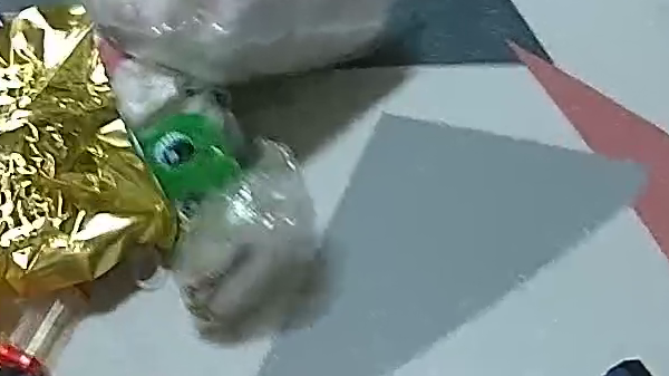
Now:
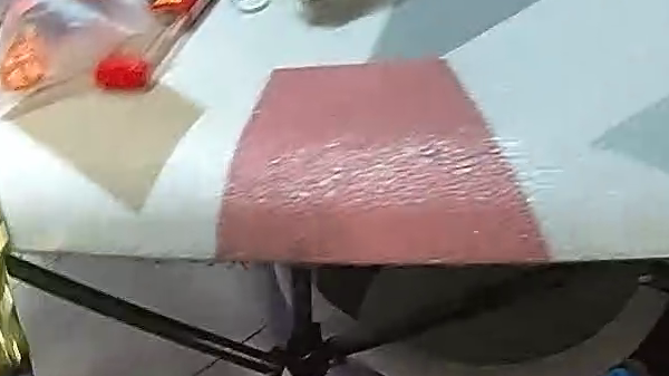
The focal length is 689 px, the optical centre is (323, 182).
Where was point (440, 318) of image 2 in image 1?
out of view
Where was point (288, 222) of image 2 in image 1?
out of view
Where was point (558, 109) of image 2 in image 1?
out of view
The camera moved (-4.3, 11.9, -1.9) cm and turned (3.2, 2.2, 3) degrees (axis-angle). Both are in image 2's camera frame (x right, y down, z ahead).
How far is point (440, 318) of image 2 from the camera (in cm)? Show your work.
In image 1: out of view, so can't triangulate
Depth ≈ 44.1 cm
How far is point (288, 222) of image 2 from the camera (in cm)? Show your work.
In image 1: out of view, so can't triangulate
Depth ≈ 18.1 cm
